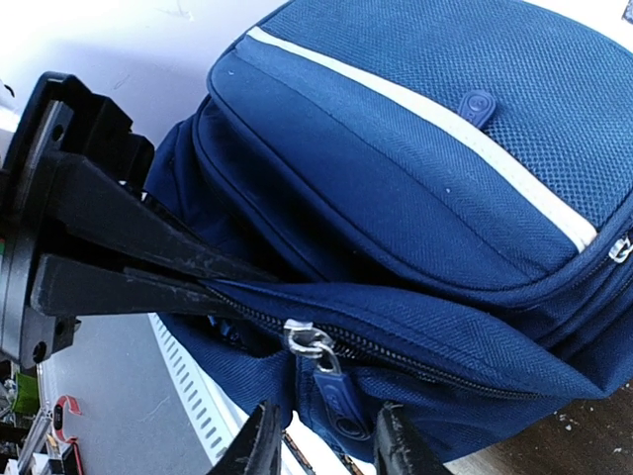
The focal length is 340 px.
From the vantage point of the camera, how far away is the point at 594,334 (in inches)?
3.62

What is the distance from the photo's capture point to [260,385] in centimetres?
10.3

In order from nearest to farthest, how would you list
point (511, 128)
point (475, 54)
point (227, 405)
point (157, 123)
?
1. point (511, 128)
2. point (475, 54)
3. point (227, 405)
4. point (157, 123)

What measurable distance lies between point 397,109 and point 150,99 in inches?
21.43

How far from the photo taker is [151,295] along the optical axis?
9.1 cm

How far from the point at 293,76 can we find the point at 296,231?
0.086 m

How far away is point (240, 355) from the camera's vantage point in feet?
0.345

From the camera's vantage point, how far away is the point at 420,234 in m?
0.106

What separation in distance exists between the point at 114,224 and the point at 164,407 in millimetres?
299

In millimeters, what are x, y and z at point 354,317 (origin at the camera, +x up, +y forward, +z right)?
(-20, 81, 8)

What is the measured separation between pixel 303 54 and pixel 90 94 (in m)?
0.115

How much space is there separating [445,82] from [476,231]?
0.227 ft

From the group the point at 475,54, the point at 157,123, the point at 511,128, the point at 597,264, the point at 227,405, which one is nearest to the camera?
the point at 597,264

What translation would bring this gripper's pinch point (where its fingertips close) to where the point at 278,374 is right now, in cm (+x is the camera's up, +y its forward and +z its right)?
(1.0, 0.9, -1.6)

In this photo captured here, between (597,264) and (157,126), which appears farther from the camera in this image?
(157,126)

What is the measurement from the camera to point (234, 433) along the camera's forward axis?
0.246 meters

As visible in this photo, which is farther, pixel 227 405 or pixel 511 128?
pixel 227 405

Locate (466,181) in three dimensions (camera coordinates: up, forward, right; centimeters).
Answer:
(1.8, 10.4, 4.8)

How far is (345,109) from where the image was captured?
13.8 cm

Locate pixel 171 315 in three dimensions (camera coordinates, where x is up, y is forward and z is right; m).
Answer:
(-0.032, 0.125, -0.061)

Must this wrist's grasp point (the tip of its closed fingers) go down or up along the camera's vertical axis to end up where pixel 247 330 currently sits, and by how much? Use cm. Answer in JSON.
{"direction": "up", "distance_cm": 2.3}

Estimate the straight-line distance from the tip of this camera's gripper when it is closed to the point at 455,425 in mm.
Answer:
45

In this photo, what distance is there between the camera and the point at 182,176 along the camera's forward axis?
0.561 ft

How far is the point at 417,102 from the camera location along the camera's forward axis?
125 millimetres

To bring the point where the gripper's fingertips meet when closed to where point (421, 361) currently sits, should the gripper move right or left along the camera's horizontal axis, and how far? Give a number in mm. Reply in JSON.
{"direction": "right", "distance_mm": 23}

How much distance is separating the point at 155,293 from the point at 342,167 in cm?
8.1

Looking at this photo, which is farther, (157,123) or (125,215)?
(157,123)
